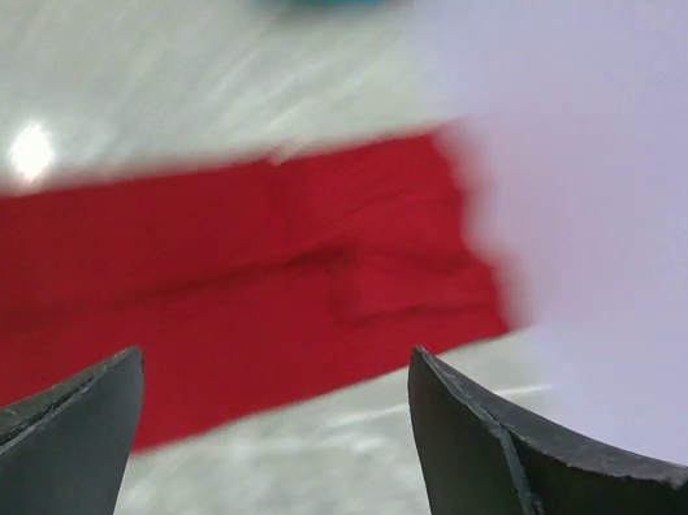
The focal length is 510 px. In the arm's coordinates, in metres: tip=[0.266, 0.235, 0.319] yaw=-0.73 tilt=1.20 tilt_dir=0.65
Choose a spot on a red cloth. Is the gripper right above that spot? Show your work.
Red cloth: pixel (271, 284)
Where the gripper would land: (117, 414)
Offset right in the picture ~ 0.133 m
Offset up in the picture ~ 0.129 m
Picture right, in the arm's axes = (cos(yaw), sin(yaw)) = (cos(-0.73), sin(-0.73)) = (0.745, -0.667)
Picture up, in the arm's axes = (-sin(yaw), cos(yaw)) = (0.667, 0.745)
Move = offset right * picture right + offset up * picture up = 0.133 * (0.745, -0.667) + 0.129 * (0.667, 0.745) = (0.185, 0.007) m
Target = tip + move = (0.266, 0.235) + (0.185, 0.007) = (0.451, 0.242) m
Distance to move = sqrt(0.185**2 + 0.007**2) = 0.185 m
Lined up (within 0.02 m)? 0.185 >= 0.02, so no
